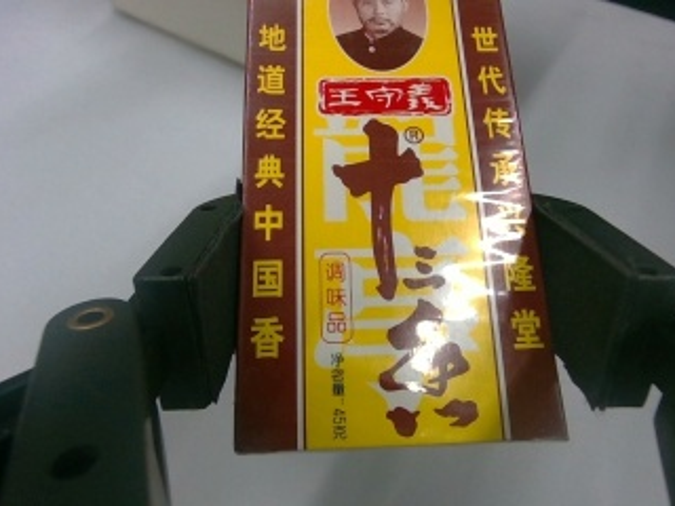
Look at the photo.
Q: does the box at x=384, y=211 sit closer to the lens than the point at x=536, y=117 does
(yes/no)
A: yes
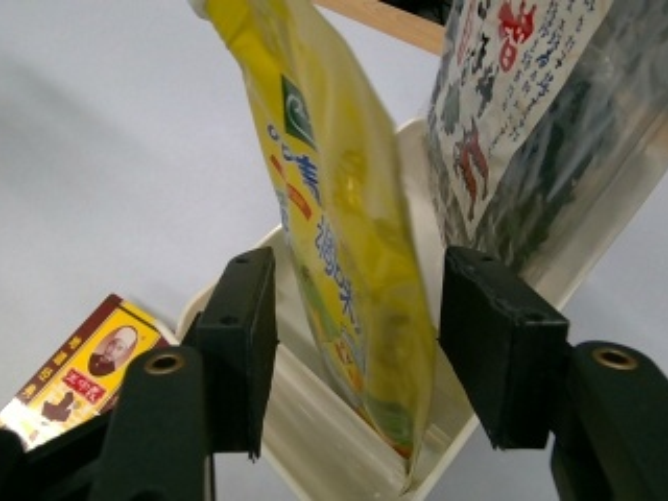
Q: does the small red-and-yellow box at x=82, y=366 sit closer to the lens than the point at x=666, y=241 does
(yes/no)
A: yes
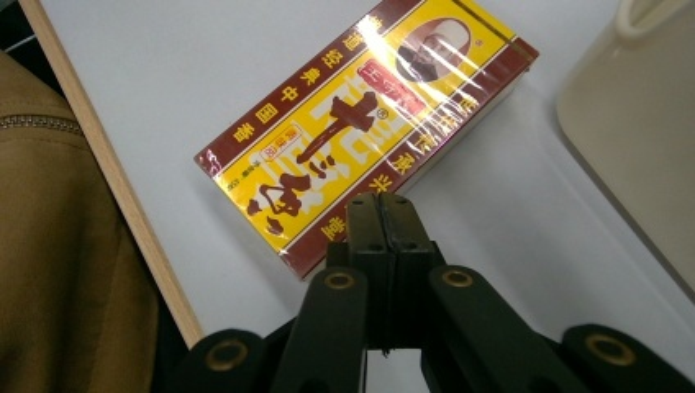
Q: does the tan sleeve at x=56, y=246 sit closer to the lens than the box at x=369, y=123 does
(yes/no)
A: no
